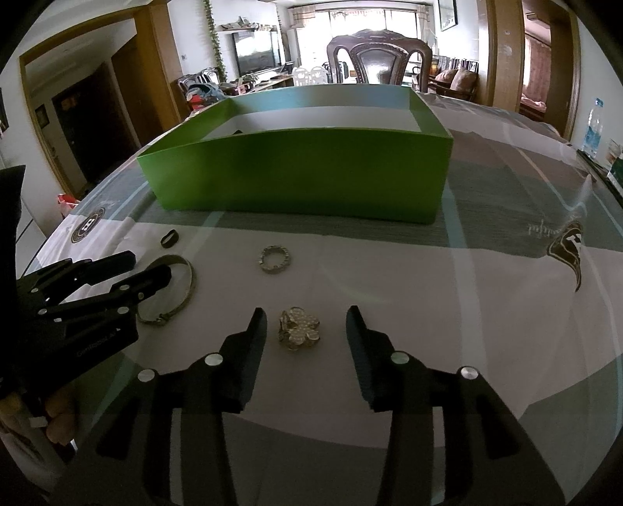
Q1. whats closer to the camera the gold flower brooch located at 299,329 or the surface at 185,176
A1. The gold flower brooch located at 299,329

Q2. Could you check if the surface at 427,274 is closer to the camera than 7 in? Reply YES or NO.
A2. YES

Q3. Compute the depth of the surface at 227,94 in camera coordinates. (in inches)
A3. 108.9 in

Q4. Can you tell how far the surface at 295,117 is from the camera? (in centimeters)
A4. 30.6 cm

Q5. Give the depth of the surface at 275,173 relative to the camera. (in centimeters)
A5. 17.1 cm

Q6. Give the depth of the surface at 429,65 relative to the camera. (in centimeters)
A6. 66.4 cm

